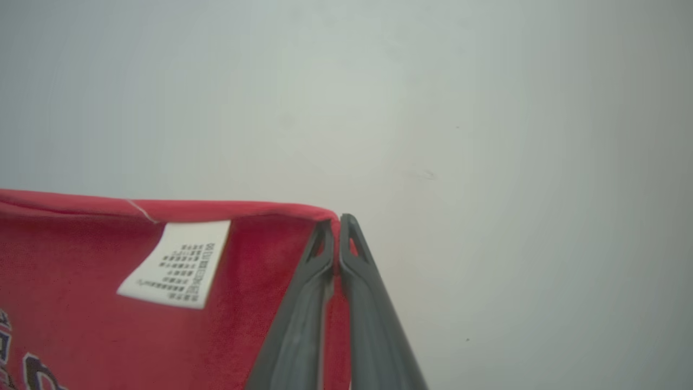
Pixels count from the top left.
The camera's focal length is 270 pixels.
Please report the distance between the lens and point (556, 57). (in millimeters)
511
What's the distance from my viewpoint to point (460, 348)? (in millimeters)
536
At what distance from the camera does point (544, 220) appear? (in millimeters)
536
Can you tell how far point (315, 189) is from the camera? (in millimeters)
533
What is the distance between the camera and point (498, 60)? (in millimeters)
523
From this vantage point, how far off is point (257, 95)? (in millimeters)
531
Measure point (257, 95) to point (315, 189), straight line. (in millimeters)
223
